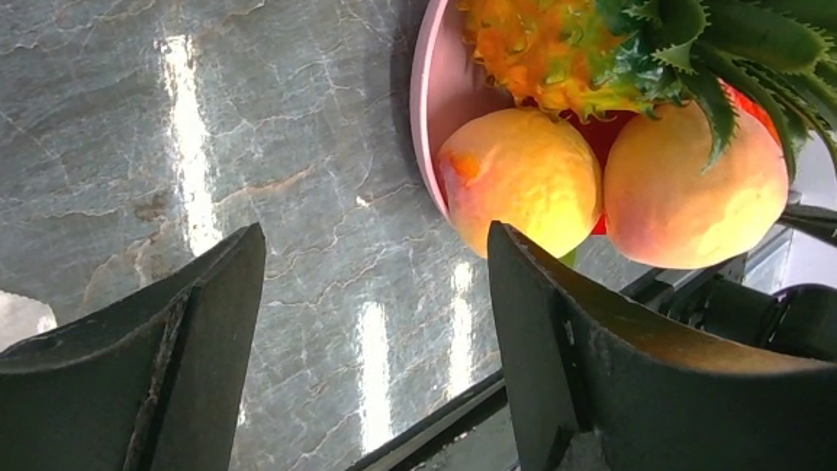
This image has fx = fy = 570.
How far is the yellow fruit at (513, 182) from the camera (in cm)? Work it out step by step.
Actual size ≈ 6.9 cm
Endpoints: (444, 182), (599, 182)
Size in the image = 599 − 444 = 155 px
Depth = focal length × actual size ÷ size in the image = 570 × 6.9 ÷ 155 = 25.4 cm
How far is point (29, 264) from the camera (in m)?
0.192
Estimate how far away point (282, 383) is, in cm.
27.6
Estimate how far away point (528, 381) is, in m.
0.109
